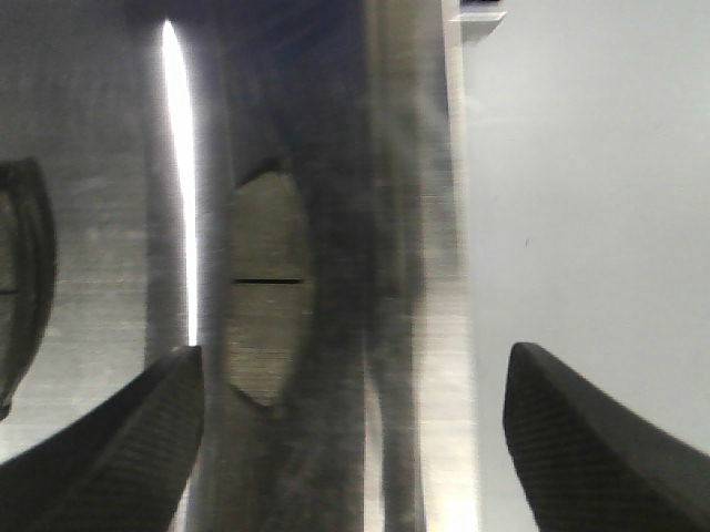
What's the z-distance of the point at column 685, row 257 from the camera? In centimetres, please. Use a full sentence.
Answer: The distance between the lens and the point at column 685, row 257 is 99.1 centimetres.
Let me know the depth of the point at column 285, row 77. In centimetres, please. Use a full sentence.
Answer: The range from the camera to the point at column 285, row 77 is 25.3 centimetres.
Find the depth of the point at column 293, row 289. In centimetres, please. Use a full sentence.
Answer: Looking through the camera, the point at column 293, row 289 is about 24.3 centimetres away.
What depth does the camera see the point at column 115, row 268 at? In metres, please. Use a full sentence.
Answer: In camera coordinates, the point at column 115, row 268 has a depth of 0.255 metres.
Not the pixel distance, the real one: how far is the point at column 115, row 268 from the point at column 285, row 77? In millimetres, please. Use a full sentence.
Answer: Measured in 3D, the distance from the point at column 115, row 268 to the point at column 285, row 77 is 119 millimetres.
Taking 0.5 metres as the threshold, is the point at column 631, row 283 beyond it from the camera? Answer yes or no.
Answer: Yes.
